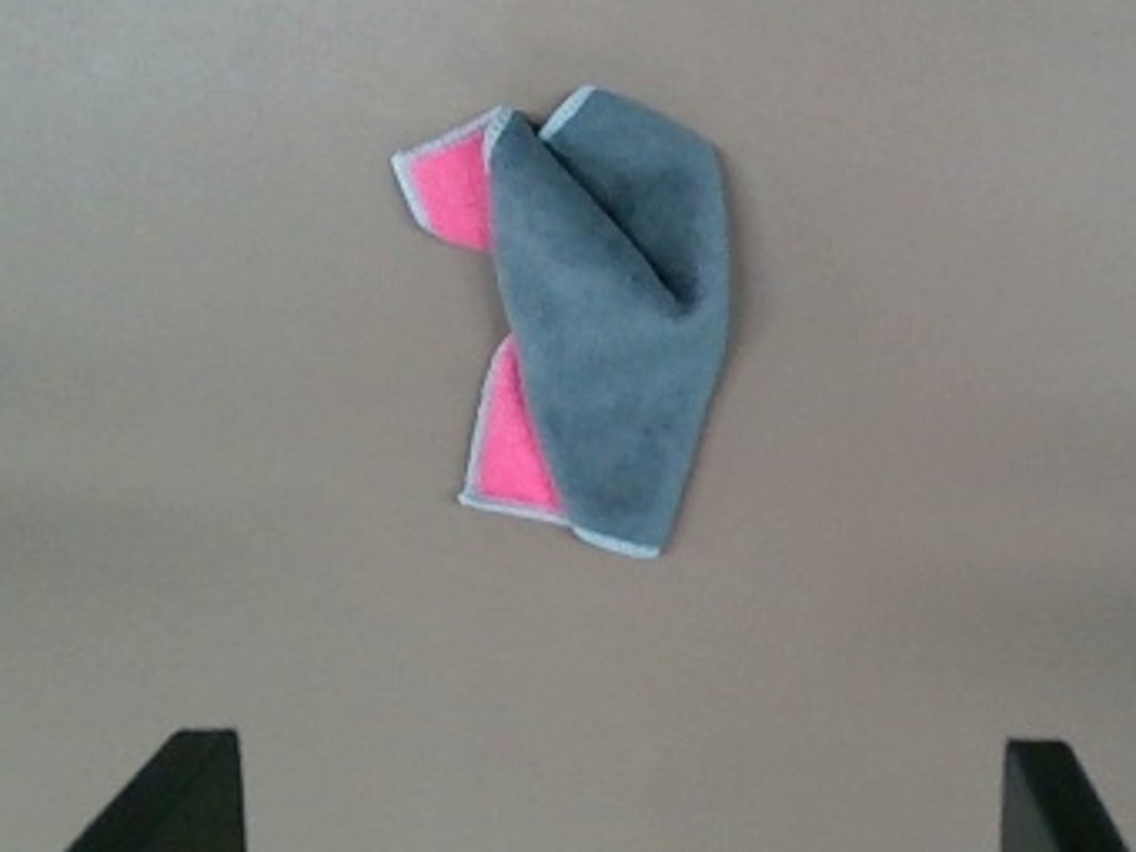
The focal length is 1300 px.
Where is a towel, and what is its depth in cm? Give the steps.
Position in the image: (586, 329)
Endpoints: (548, 119), (640, 557)
Apparent size = √((640 - 548)² + (557 - 119)²) = 448 px
Actual size ≈ 20.1 cm
Depth = focal length · actual size / apparent size = 1300 · 20.1 / 448 = 58.3 cm
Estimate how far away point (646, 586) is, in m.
0.60
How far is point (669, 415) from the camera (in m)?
0.58
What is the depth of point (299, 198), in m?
0.58
